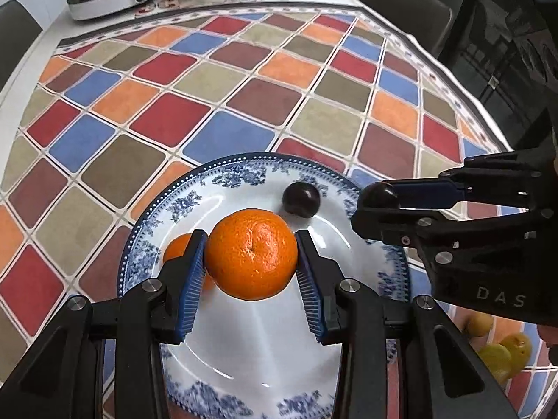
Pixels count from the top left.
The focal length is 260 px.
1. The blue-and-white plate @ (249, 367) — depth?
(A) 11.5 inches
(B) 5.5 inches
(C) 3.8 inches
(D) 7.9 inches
(B) 5.5 inches
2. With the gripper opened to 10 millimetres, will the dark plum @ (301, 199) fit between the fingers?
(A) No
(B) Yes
(A) No
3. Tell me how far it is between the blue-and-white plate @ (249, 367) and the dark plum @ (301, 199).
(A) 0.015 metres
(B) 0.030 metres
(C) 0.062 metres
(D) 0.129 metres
(D) 0.129 metres
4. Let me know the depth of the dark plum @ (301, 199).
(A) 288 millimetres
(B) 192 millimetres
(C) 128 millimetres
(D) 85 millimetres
(B) 192 millimetres
